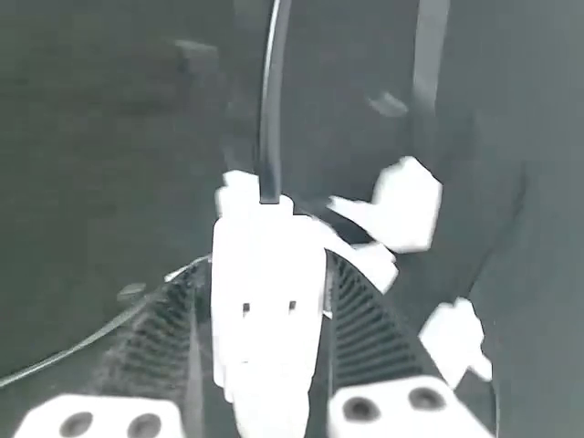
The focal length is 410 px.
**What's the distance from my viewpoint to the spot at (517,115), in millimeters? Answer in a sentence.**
The camera sees the spot at (517,115) at a depth of 320 millimeters.

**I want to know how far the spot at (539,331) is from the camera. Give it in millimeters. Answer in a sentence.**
Along the camera's viewing axis, the spot at (539,331) is 338 millimeters out.

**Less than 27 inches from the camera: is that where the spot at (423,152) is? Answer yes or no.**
Yes.

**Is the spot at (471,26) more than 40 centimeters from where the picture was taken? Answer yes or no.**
No.

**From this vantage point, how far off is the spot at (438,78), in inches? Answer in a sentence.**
The spot at (438,78) lies at roughly 11.6 inches from the camera.

